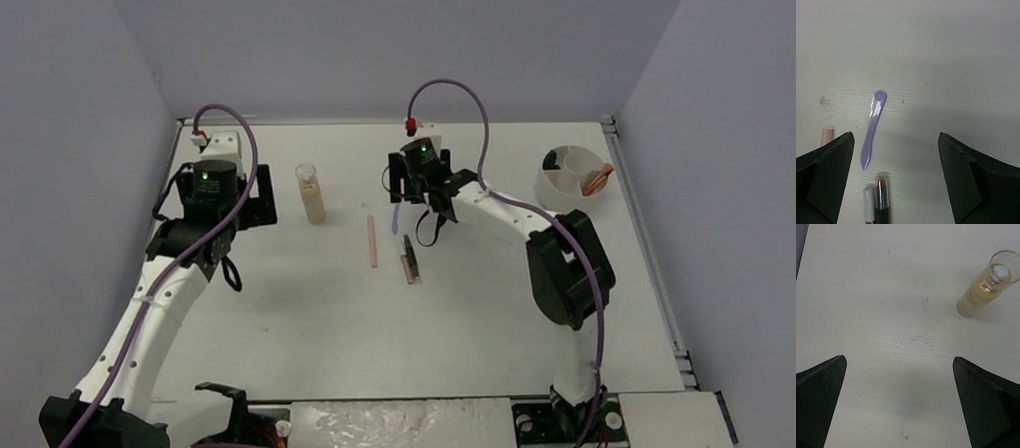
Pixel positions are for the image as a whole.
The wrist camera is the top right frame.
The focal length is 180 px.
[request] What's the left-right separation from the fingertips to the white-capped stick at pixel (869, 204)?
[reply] 3.3 cm left
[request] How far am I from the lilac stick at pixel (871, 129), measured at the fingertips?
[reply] 9.7 cm
